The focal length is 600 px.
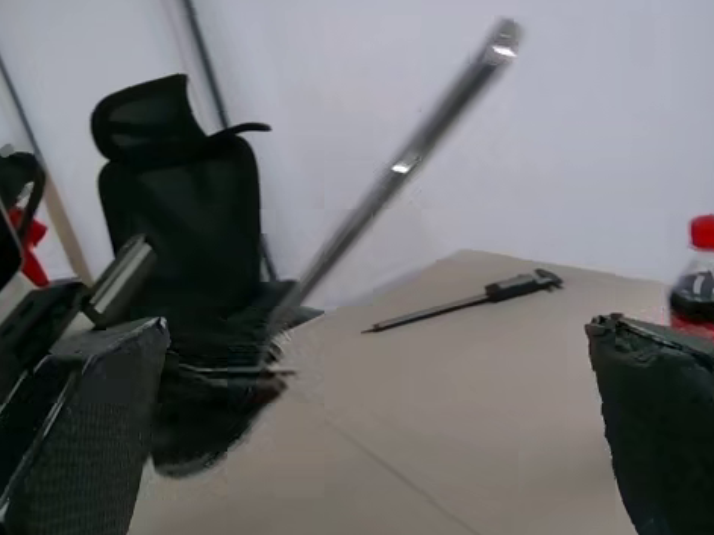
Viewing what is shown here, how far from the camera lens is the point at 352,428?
528mm

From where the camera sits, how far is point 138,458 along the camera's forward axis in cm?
8.5

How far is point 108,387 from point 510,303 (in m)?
0.652

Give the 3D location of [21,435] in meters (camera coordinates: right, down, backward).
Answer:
(-0.036, 0.018, -0.060)

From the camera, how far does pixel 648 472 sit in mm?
83

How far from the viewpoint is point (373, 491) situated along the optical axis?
0.444 metres

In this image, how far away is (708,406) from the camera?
0.072m

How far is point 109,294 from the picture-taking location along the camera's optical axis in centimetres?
21.0

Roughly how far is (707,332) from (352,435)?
0.926 ft

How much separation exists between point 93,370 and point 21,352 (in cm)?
13.6

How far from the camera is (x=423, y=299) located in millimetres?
765

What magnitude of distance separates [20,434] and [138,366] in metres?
0.027

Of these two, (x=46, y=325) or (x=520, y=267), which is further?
(x=520, y=267)

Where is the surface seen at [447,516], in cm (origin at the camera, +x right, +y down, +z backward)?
(6.1, 16.8, -40.1)

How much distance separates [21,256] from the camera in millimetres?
198

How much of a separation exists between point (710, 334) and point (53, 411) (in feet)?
1.286

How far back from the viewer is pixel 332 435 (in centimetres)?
52.5

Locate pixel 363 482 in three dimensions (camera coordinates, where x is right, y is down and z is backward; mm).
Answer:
(5, 166, -456)

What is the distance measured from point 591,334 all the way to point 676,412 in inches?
1.02
